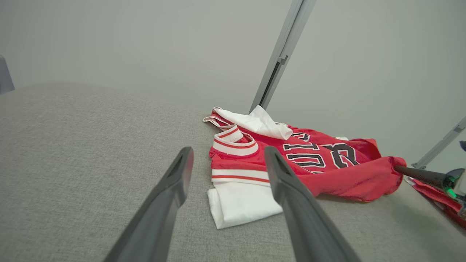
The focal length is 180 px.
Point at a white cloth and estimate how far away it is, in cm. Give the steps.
Pixel: (243, 204)
Edges: (240, 182), (249, 222)
Apparent size = sqrt((249 - 240)^2 + (222 - 182)^2) = 41 px
True size: about 4.8 cm
Depth = focal length * true size / apparent size = 180 * 4.8 / 41 = 21.1 cm
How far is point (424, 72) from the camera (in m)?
0.698
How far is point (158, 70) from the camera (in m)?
0.653
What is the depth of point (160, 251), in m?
0.061
